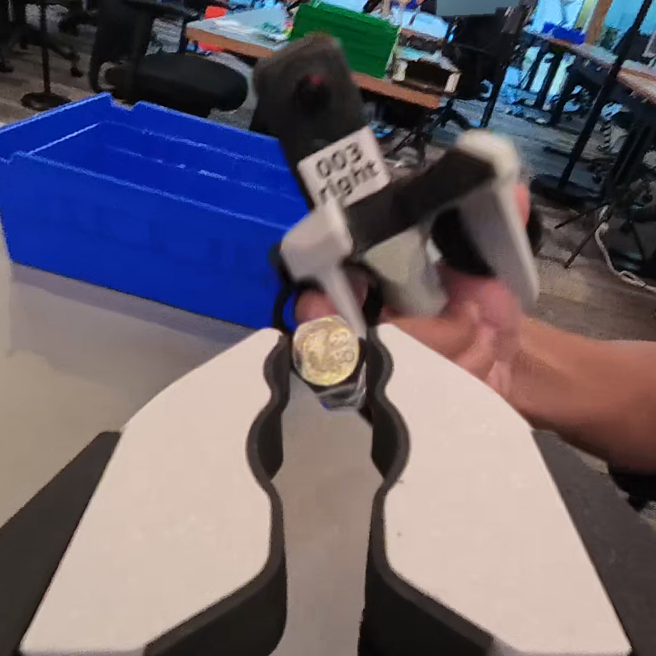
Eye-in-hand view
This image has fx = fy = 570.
Q1. Estimate the real-world distance between point 309,63 and point 80,182. Measure in inches.
A1. 9.4

Q2. point 309,63 or point 186,137 nearer to camera
A2. point 309,63

Q3. What depth does the camera see point 80,182 at? Measure in inches.
A3. 17.2

Q4. What's the range from the camera to point 651,41? Measure in inches.
A4. 204.6

Q5. which is nearer, point 403,545 or point 588,127
A5. point 403,545

